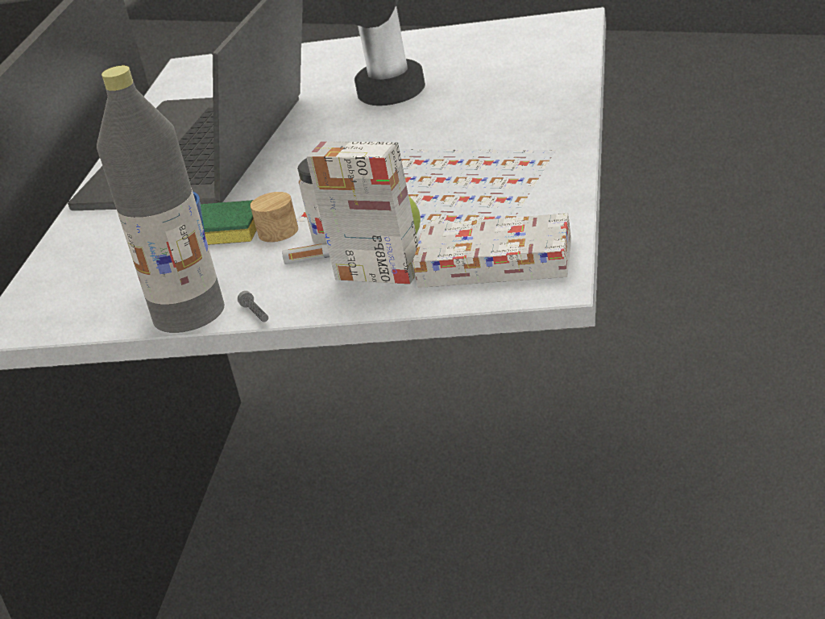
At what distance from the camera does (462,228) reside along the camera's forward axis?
1630 millimetres

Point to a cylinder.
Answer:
(274, 217)

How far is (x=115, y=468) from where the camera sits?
221.1cm

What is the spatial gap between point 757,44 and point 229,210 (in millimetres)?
2547

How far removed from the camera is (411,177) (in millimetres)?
1853

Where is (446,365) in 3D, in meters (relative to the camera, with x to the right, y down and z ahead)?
(0.070, 0.115, 2.822)

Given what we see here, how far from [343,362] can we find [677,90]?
1.425 metres

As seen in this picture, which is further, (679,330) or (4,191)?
(679,330)

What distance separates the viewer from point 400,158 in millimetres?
1563

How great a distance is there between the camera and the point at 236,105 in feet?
6.117

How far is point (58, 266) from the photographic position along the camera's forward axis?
71.29 inches

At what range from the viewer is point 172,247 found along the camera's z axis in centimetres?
155.2

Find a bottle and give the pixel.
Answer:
(156, 209)

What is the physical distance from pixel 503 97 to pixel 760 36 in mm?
2202

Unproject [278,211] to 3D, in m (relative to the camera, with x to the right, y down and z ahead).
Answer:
(-0.170, -0.124, 1.743)

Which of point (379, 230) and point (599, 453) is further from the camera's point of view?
point (599, 453)

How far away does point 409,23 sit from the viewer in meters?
4.573

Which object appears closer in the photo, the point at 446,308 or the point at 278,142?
the point at 446,308

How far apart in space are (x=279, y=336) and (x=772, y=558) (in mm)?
1018
